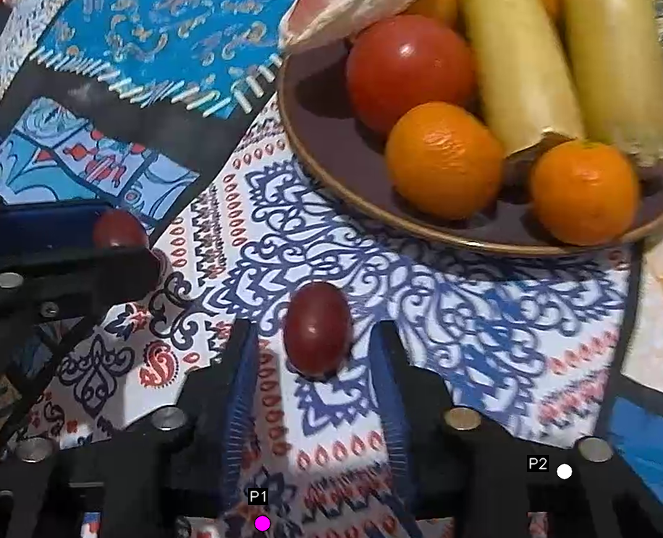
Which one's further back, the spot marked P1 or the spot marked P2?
The spot marked P1.
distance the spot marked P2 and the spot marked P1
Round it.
Around 8 cm.
